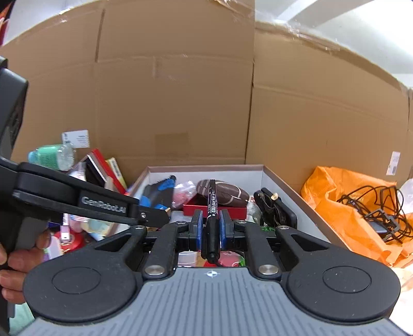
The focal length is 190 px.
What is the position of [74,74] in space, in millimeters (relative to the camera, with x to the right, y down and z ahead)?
(-312, -210, 314)

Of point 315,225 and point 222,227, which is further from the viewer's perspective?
point 315,225

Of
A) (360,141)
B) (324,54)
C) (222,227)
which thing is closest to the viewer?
(222,227)

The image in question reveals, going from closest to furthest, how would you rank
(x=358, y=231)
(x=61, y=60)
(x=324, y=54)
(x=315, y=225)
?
(x=315, y=225)
(x=358, y=231)
(x=61, y=60)
(x=324, y=54)

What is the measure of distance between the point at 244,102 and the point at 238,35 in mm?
152

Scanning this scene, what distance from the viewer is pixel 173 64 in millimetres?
344

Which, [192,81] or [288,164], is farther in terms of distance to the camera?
[288,164]

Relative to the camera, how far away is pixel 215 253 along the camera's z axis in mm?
103

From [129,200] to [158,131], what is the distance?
295mm

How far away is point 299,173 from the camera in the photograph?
17.65 inches

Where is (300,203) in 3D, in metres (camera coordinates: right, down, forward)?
(0.138, 0.056, 0.276)

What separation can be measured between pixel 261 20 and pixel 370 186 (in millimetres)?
510

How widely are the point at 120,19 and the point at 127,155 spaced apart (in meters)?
0.310

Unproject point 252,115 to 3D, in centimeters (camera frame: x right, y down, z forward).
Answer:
(8.7, -11.0, 40.0)

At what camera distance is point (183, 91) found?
366 mm

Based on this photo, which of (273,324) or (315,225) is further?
(315,225)

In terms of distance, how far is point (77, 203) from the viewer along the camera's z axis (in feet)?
0.265

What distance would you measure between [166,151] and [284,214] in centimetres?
26.6

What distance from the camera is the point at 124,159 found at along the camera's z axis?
396 mm

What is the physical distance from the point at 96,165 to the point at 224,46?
356mm

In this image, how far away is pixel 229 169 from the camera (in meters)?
0.425

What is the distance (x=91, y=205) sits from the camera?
0.291ft

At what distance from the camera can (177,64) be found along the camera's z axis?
345 millimetres
